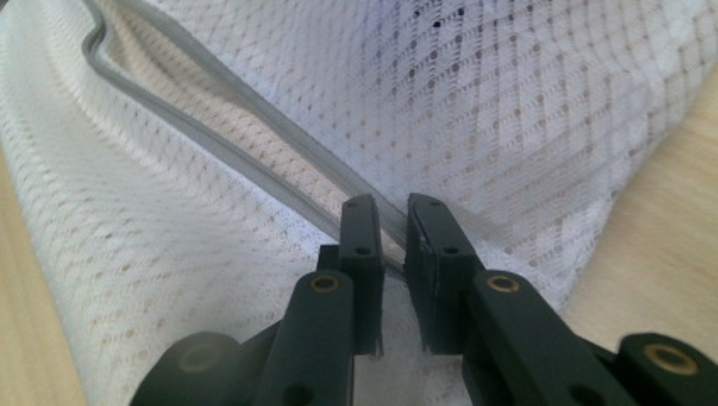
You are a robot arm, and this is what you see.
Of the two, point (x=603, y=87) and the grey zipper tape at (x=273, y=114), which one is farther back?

grey zipper tape at (x=273, y=114)

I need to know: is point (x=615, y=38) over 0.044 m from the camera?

yes

